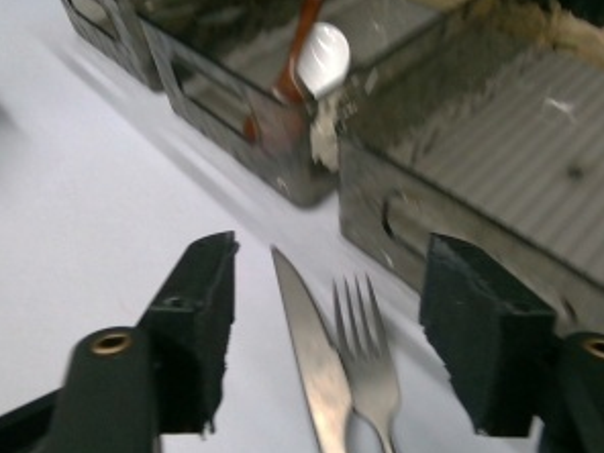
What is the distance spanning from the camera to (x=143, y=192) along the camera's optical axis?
282mm

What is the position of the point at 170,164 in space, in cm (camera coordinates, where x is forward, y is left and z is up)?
(29.7, 8.9, 4.2)

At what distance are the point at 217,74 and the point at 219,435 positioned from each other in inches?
7.04

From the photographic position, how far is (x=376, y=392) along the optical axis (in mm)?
195

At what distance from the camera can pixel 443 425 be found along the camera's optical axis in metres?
0.187

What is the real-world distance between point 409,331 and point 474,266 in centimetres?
13.7

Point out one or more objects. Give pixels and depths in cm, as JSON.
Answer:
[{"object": "fork", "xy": [370, 366], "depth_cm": 20.1}, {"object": "knife", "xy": [313, 366], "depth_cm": 20.4}]

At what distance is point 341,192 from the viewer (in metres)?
0.223

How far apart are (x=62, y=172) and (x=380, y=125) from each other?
217mm

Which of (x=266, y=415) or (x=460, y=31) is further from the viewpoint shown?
(x=460, y=31)

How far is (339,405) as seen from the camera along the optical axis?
191 mm

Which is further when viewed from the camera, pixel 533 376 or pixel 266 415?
pixel 266 415

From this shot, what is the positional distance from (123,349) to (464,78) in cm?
28.1

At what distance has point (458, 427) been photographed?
186 mm

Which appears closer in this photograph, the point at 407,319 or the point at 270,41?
the point at 407,319

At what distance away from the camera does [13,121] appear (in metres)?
0.343

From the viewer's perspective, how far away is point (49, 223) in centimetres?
27.3

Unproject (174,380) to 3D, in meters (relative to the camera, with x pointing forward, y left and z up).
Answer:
(0.070, 0.020, -0.025)
